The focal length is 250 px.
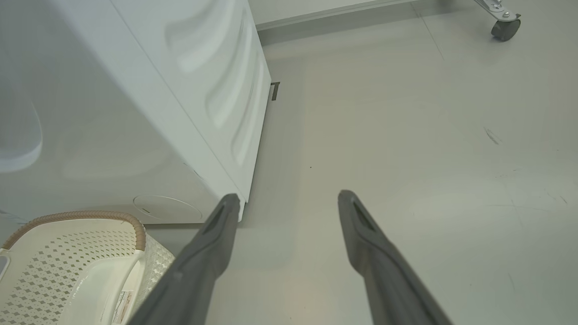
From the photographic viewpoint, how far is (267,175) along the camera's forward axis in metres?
0.526

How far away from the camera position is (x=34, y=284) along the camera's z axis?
0.411 meters

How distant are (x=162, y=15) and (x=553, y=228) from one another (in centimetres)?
60.4

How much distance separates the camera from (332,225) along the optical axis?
0.429 metres

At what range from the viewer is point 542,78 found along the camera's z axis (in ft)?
1.711

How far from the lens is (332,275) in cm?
38.1

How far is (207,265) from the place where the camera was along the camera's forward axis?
0.076 m

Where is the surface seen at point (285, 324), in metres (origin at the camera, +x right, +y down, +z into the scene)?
(-0.005, 0.237, 0.355)

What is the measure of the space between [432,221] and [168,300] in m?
0.433

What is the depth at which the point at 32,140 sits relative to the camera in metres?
0.313

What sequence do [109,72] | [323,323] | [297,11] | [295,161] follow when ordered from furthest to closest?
[297,11]
[295,161]
[323,323]
[109,72]

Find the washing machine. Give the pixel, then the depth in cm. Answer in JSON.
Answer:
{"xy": [119, 88], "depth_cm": 22.0}

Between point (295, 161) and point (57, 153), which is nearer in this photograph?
point (57, 153)

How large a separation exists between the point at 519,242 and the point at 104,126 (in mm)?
568

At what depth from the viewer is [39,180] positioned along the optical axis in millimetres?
370

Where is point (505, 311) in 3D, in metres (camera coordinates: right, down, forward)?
(0.283, 0.195, 0.304)

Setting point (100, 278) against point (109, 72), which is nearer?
point (109, 72)

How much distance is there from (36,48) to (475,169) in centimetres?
60.0
